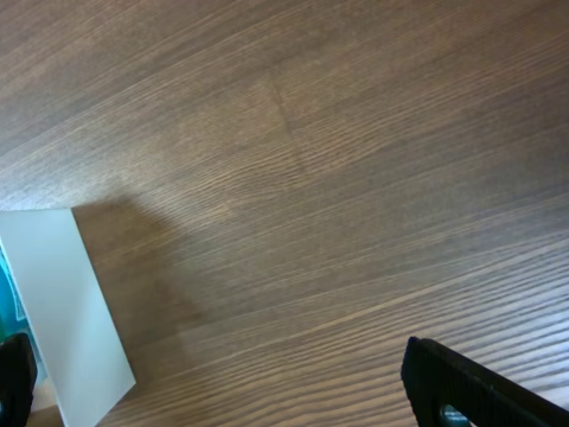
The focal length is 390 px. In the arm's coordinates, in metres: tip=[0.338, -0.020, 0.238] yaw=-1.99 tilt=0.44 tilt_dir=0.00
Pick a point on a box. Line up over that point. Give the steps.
Box: pixel (36, 235)
Where the gripper would land: (283, 244)
Gap right in the image ~ -0.201 m
Gap up in the image ~ 0.008 m
Image right, in the arm's axes = (cos(yaw), sin(yaw)) = (cos(-1.99), sin(-1.99)) = (-0.407, -0.913)
Image up, in the arm's axes = (-sin(yaw), cos(yaw)) = (0.913, -0.407)
Move = gap right * image right + gap up * image up = -0.201 * (-0.407, -0.913) + 0.008 * (0.913, -0.407) = (0.089, 0.180) m
Target = tip + move = (0.338, -0.020) + (0.089, 0.180) = (0.427, 0.160) m
Distance to move = sqrt(0.089**2 + 0.180**2) = 0.201 m
Lined up already (within 0.02 m)? 0.201 >= 0.02, so no
